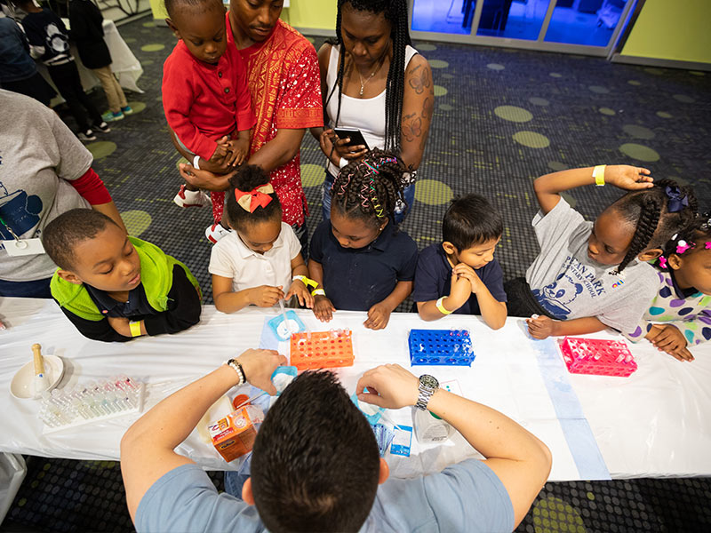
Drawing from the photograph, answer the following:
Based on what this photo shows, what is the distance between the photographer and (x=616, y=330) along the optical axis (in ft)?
4.07

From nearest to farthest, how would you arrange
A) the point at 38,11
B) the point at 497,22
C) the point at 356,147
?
the point at 356,147 → the point at 38,11 → the point at 497,22

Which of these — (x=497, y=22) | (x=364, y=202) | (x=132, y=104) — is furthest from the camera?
(x=497, y=22)

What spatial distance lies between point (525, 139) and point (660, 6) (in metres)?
3.23

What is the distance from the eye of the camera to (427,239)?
8.14 ft

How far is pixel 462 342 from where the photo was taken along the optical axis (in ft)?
3.71

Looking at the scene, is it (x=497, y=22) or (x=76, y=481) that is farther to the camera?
(x=497, y=22)

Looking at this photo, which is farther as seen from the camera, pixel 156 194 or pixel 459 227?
pixel 156 194

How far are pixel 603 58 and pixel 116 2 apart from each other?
7571mm

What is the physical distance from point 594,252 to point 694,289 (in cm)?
36

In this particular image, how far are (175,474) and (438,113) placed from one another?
3.96 metres

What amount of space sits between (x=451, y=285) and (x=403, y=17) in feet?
3.34

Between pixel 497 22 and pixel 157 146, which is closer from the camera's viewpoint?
pixel 157 146

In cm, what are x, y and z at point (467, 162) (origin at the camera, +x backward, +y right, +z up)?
(-324, 103, 96)

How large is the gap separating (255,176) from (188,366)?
640mm

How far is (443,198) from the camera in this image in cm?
285

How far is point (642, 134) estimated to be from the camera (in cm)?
368

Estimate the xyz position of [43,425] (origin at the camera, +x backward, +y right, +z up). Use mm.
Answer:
(-965, -853, -434)

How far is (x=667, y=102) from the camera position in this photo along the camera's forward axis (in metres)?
4.24

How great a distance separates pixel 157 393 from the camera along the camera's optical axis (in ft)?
3.44

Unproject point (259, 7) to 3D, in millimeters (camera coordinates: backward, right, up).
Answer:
(-1093, -296, 803)

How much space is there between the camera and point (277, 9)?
1116 millimetres

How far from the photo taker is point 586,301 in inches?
52.0
